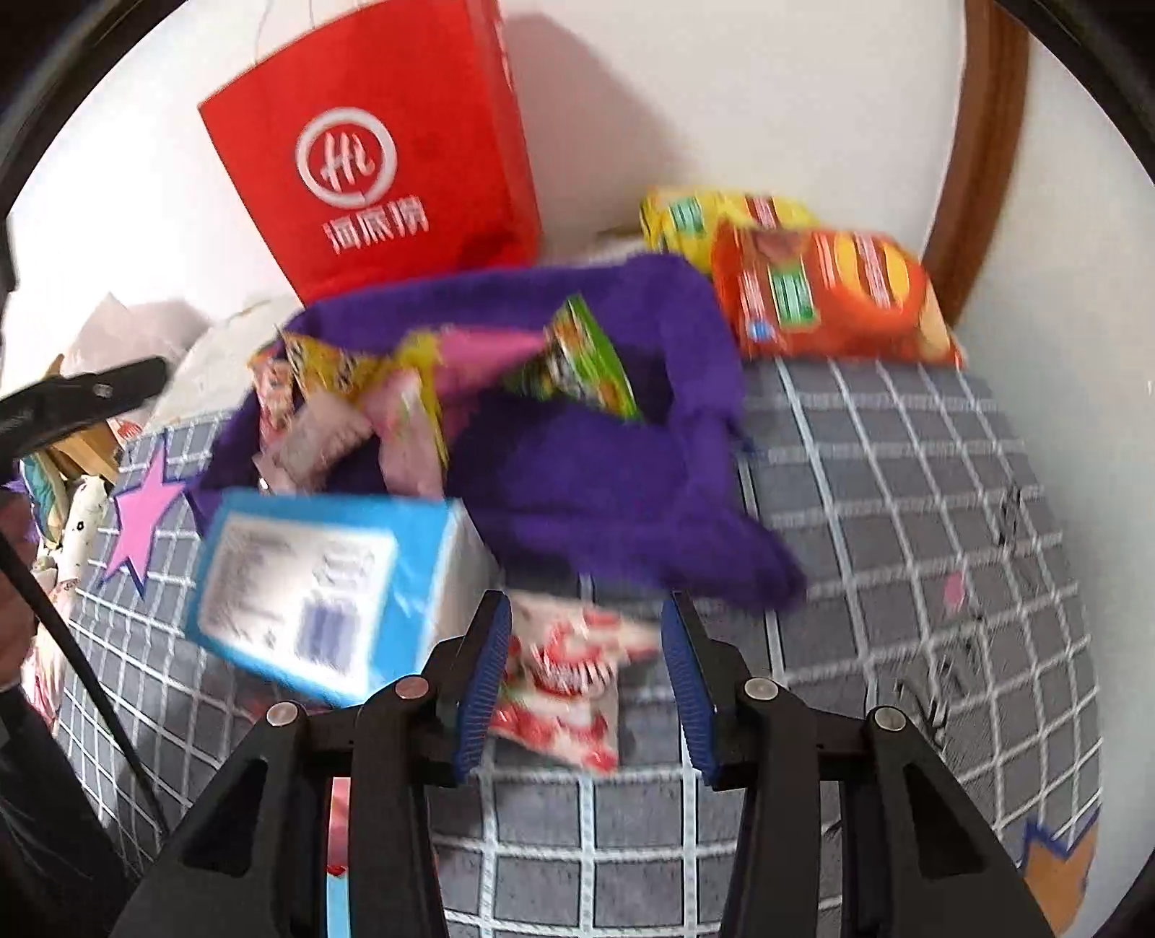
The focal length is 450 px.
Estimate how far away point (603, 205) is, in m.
0.376
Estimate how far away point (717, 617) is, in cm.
19.0
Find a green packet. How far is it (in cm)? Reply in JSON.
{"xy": [579, 366], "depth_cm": 22.0}
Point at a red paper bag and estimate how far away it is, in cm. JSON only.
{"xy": [370, 148], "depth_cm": 21.3}
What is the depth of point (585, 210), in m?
0.381
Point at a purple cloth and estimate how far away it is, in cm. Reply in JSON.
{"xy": [559, 480], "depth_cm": 23.4}
